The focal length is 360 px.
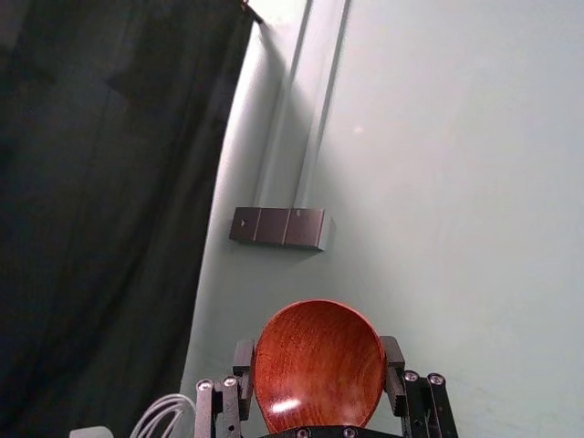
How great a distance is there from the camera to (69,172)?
2.441ft

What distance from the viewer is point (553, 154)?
0.62 meters

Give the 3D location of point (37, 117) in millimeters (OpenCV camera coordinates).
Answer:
(-500, -203, 702)

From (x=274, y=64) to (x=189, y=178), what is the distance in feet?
1.38

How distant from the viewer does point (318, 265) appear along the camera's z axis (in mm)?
800

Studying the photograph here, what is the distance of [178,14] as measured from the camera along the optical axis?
0.92 metres

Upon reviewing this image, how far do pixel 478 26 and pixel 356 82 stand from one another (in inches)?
10.97

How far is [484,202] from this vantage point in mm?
655

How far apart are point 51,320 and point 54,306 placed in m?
0.03

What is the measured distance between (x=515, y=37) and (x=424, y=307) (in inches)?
22.20

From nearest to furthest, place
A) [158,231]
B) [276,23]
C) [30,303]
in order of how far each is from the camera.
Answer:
[30,303] → [158,231] → [276,23]

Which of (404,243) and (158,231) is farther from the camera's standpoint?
(158,231)

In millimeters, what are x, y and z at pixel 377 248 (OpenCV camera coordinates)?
(177, 59, 739)

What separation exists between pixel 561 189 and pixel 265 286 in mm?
615

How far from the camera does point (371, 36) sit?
0.89m

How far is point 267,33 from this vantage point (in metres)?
1.09

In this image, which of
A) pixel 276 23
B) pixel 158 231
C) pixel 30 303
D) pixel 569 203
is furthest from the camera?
pixel 276 23

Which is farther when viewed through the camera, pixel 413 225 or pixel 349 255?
pixel 349 255

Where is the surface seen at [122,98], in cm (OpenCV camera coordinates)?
(-38.7, -28.0, 81.9)

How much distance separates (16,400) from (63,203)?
0.39 meters

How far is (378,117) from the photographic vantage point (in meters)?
0.82

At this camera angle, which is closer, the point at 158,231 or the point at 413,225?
the point at 413,225

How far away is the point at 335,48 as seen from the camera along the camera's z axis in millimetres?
944
